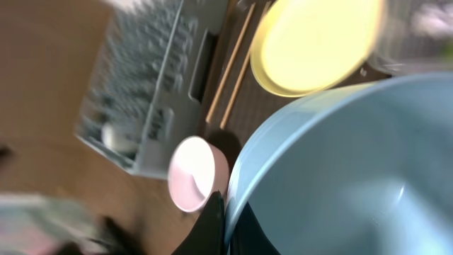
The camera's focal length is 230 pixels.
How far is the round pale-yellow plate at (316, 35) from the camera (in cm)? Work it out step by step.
Physical span ≈ 17.8 cm
Edges: (250, 48), (372, 48)
Apparent span = 372 − 250 = 122 px
Depth = focal length × physical span ÷ apparent span = 230 × 17.8 ÷ 122 = 33.6 cm
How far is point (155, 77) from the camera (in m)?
0.62
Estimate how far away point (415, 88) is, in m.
0.09
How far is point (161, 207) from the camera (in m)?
0.50
